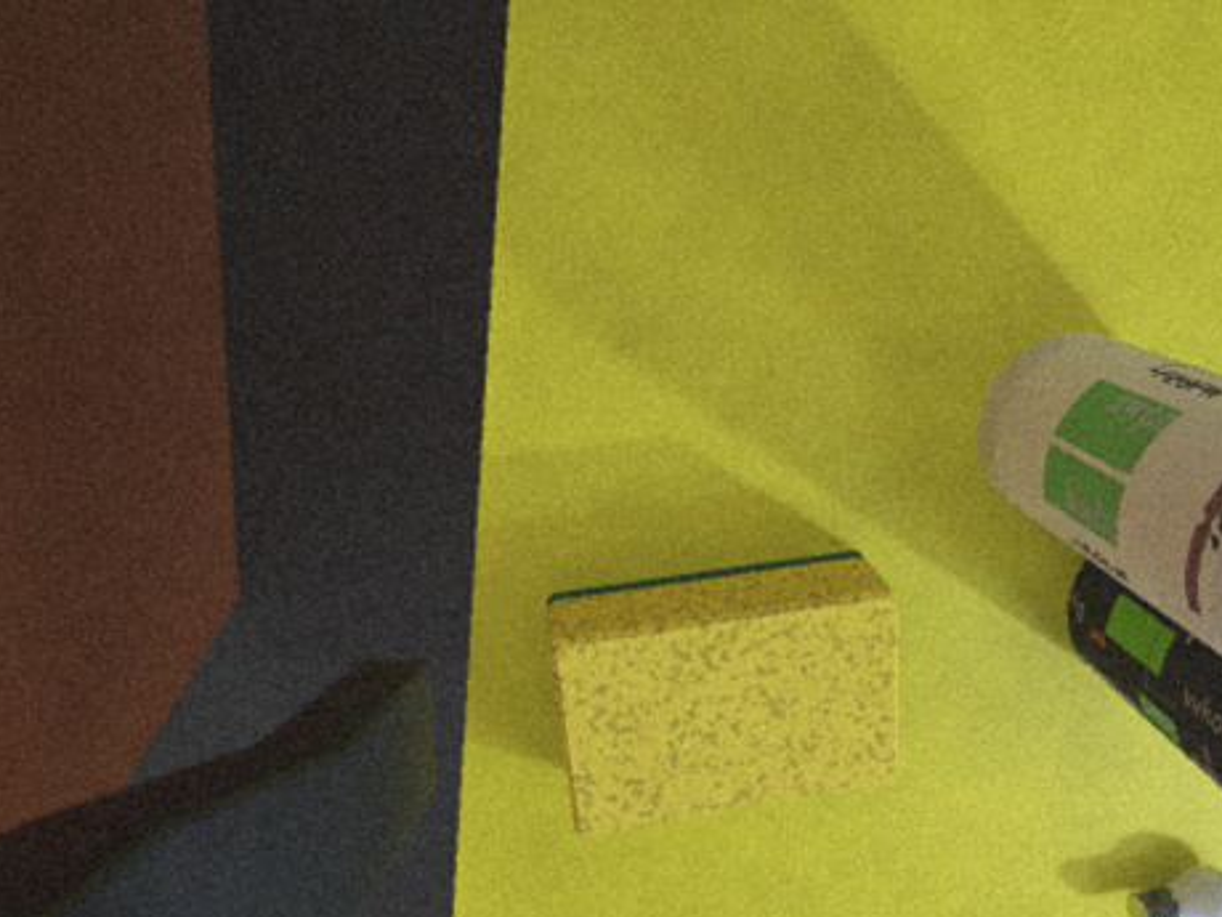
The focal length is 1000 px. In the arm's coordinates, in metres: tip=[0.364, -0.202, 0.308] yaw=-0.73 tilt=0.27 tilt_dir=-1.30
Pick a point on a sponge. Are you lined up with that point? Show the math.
Sponge: pixel (723, 689)
Going straight down, the gripper lands at: (644, 385)
Error right in the picture ≈ 0.019 m
Error up in the picture ≈ -0.095 m
Picture right, in the arm's axes = (cos(yaw), sin(yaw)) = (cos(-0.73), sin(-0.73)) = (0.745, -0.667)
Picture up, in the arm's axes = (-sin(yaw), cos(yaw)) = (0.667, 0.745)
Move = error right · picture right + error up · picture up = 0.019 · (0.745, -0.667) + (-0.095) · (0.667, 0.745) = (-0.049, -0.083) m
New position = tip + move = (0.364, -0.202) + (-0.049, -0.083) = (0.315, -0.285) m
Length of the move = √((-0.049)² + (-0.083)²) = 0.096 m
Lined up (within 0.02 m)? 0.096 ≥ 0.02, so no
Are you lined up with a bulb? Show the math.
Bulb: pixel (1191, 902)
Going straight down, the gripper lands at: (644, 385)
Error right in the picture ≈ 0.225 m
Error up in the picture ≈ -0.231 m
Picture right, in the arm's axes = (cos(yaw), sin(yaw)) = (cos(-0.73), sin(-0.73)) = (0.745, -0.667)
Picture up, in the arm's axes = (-sin(yaw), cos(yaw)) = (0.667, 0.745)
Move = error right · picture right + error up · picture up = 0.225 · (0.745, -0.667) + (-0.231) · (0.667, 0.745) = (0.014, -0.322) m
New position = tip + move = (0.364, -0.202) + (0.014, -0.322) = (0.378, -0.524) m
Length of the move = √(0.014² + (-0.322)²) = 0.322 m
Lined up (within 0.02 m)? 0.322 ≥ 0.02, so no
